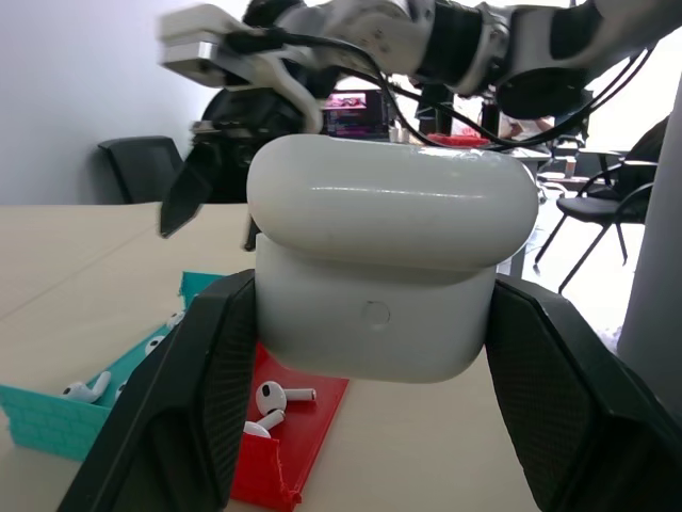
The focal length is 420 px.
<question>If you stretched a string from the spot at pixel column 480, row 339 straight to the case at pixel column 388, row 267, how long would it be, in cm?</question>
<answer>2.7 centimeters</answer>
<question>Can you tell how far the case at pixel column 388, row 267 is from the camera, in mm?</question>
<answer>83 millimeters</answer>
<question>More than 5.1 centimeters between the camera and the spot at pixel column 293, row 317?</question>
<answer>yes</answer>
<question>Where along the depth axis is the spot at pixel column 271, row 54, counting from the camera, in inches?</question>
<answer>9.6 inches</answer>
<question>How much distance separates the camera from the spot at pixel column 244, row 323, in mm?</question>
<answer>83 millimeters</answer>
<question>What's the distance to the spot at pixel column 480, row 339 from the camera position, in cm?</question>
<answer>9.0 centimeters</answer>
